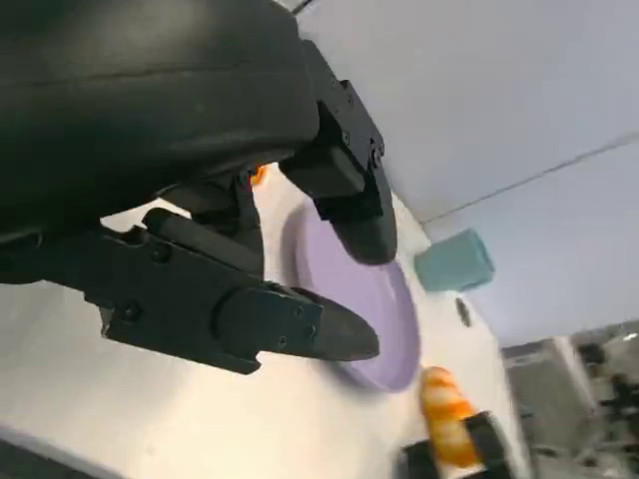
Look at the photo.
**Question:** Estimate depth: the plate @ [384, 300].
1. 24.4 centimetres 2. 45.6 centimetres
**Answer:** 2.

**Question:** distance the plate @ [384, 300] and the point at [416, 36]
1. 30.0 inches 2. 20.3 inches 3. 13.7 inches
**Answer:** 3.

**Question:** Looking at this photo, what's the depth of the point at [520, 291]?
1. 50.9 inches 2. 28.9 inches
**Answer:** 2.

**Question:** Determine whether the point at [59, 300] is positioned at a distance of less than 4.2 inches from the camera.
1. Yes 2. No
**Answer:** 2.

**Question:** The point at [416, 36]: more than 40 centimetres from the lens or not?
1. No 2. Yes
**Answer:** 2.

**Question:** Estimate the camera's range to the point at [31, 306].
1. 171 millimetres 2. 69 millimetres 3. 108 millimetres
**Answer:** 1.

